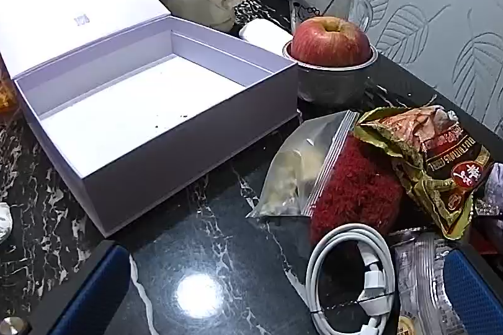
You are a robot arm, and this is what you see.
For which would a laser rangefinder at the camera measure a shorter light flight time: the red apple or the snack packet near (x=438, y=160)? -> The snack packet
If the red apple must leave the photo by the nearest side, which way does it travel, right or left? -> Right
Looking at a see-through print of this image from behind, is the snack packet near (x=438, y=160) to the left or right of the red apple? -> Left
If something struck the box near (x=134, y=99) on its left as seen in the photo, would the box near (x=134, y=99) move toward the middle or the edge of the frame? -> The middle
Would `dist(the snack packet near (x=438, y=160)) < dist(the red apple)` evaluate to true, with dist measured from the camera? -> Yes
